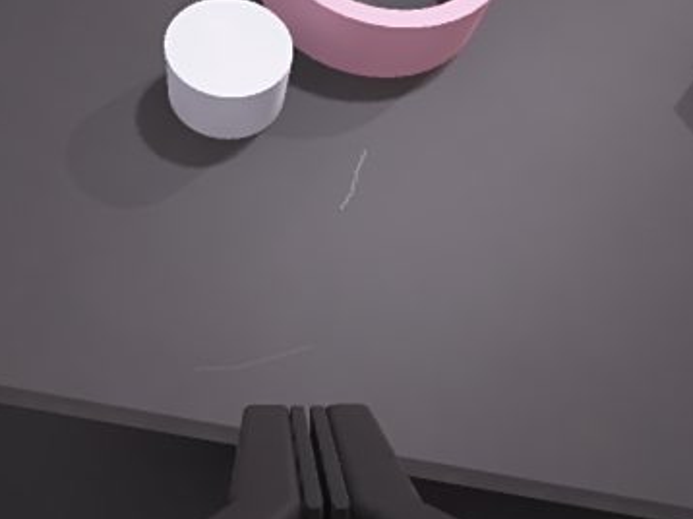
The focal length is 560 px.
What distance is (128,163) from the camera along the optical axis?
18.5 cm

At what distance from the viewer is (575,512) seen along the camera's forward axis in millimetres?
1044

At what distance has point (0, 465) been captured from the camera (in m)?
0.826

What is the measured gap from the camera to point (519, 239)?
0.209m

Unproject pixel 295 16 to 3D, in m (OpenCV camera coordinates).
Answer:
(-0.021, -0.090, 0.213)

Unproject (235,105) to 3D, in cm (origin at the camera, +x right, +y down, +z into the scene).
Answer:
(-3.8, -5.1, 18.3)

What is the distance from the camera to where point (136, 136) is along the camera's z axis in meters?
0.191

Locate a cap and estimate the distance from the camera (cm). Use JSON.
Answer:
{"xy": [227, 66], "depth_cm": 18.4}

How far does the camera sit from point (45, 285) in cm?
16.1

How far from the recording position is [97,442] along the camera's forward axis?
88.1 cm

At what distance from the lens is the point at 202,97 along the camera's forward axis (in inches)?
7.10
